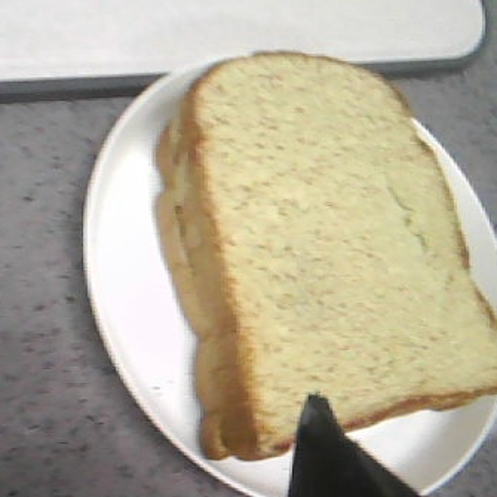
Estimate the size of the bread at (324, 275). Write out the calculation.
Physical size ≈ 14.1 cm
Edges: (265, 53), (365, 424)
Size in the image = √((365 − 265)² + (424 − 53)²) = 384 px
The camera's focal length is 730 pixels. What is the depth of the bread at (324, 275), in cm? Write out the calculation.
Distance = focal length × physical size ÷ size in the image = 730 × 14.1 ÷ 384 = 26.8 cm
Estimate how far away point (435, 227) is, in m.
0.28
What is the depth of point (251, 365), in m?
0.23
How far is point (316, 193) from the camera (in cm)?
26.5
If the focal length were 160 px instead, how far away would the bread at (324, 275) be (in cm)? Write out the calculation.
Distance = focal length × physical size ÷ size in the image = 160 × 14.1 ÷ 384 = 5.9 cm
